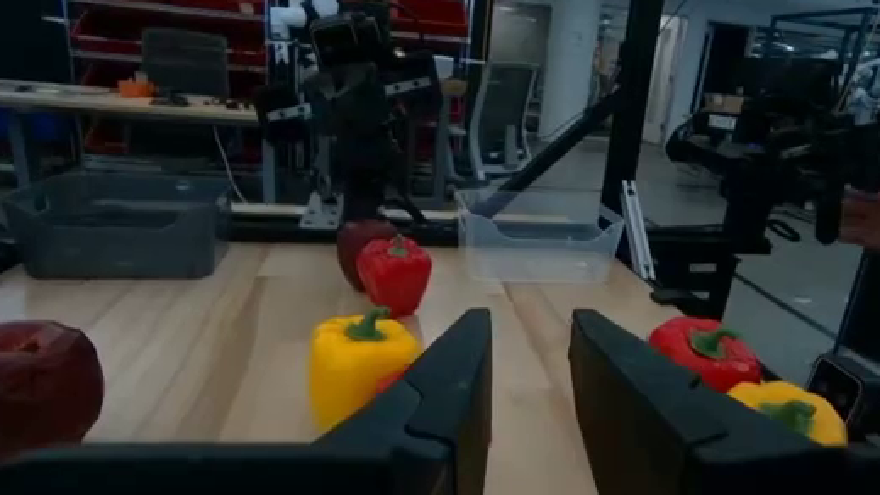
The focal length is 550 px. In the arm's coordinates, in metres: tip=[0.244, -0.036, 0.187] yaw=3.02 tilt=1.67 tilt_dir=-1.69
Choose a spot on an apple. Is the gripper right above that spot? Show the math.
Apple: at (22, 378)
Going straight down, the gripper lands: below the image
Offset right in the image ≈ -0.242 m
Offset up in the image ≈ 0.154 m
Image right, in the arm's axes = (cos(yaw), sin(yaw)) = (cos(3.02), sin(3.02)) = (-0.993, 0.121)
Image up, in the arm's axes = (-sin(yaw), cos(yaw)) = (-0.121, -0.993)
Move = offset right × image right + offset up × image up = -0.242 × (-0.993, 0.121) + 0.154 × (-0.121, -0.993) = (0.222, -0.182) m
Target = tip + move = (0.244, -0.036) + (0.222, -0.182) = (0.466, -0.218) m
Distance to move = √(0.222² + (-0.182)²) = 0.287 m
Lined up (within 0.02 m)? 0.287 ≥ 0.02, so no
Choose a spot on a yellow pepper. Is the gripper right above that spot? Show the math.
Yellow pepper: at (367, 346)
Going straight down, the gripper lands: below the image
Offset right in the image ≈ -0.077 m
Offset up in the image ≈ 0.215 m
Image right, in the arm's axes = (cos(yaw), sin(yaw)) = (cos(3.02), sin(3.02)) = (-0.993, 0.121)
Image up, in the arm's axes = (-sin(yaw), cos(yaw)) = (-0.121, -0.993)
Move = offset right × image right + offset up × image up = -0.077 × (-0.993, 0.121) + 0.215 × (-0.121, -0.993) = (0.050, -0.223) m
Target = tip + move = (0.244, -0.036) + (0.050, -0.223) = (0.294, -0.259) m
Distance to move = √(0.050² + (-0.223)²) = 0.229 m
Lined up (within 0.02 m)? 0.229 ≥ 0.02, so no
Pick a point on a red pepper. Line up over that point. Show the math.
Red pepper: at (392, 261)
Going straight down, the gripper lands: below the image
Offset right in the image ≈ -0.092 m
Offset up in the image ≈ 0.395 m
Image right, in the arm's axes = (cos(yaw), sin(yaw)) = (cos(3.02), sin(3.02)) = (-0.993, 0.121)
Image up, in the arm's axes = (-sin(yaw), cos(yaw)) = (-0.121, -0.993)
Move = offset right × image right + offset up × image up = -0.092 × (-0.993, 0.121) + 0.395 × (-0.121, -0.993) = (0.044, -0.403) m
Target = tip + move = (0.244, -0.036) + (0.044, -0.403) = (0.288, -0.439) m
Distance to move = √(0.044² + (-0.403)²) = 0.405 m
Lined up before the move (within 0.02 m)? 0.405 ≥ 0.02, so no
